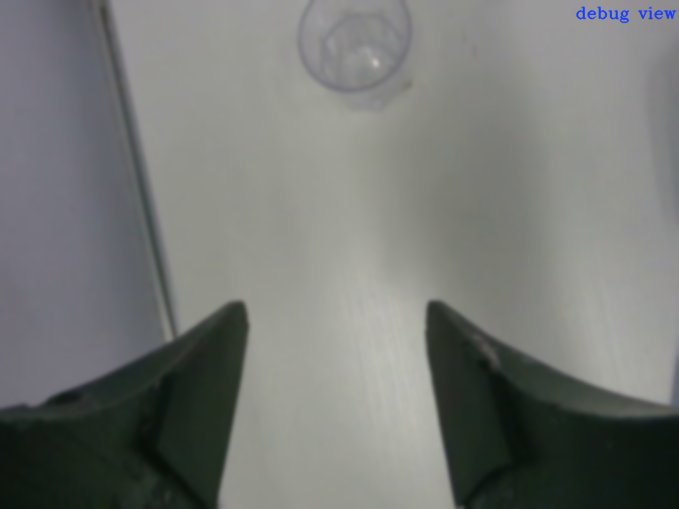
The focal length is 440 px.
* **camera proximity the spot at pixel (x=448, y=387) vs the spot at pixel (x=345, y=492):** the spot at pixel (x=448, y=387)
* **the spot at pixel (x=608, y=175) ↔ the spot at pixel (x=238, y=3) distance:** 37.2 cm
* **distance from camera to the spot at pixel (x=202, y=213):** 43.7 cm
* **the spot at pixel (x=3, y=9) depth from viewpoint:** 38.2 cm
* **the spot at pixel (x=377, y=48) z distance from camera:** 39.1 cm
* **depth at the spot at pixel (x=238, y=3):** 42.1 cm
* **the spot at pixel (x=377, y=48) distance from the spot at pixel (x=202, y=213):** 22.7 cm
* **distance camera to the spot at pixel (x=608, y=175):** 36.7 cm
